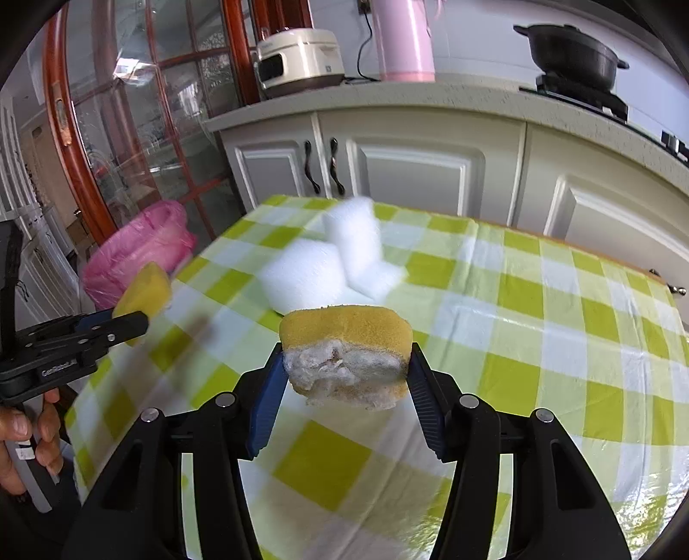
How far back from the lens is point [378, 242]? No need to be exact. Approx. 28 cm
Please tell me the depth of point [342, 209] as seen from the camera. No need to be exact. Approx. 25 cm
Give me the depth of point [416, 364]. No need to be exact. Approx. 10 cm
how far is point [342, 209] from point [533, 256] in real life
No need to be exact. Approx. 25 cm
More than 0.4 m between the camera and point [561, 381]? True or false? False
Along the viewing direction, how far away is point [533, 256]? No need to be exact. Approx. 28 cm
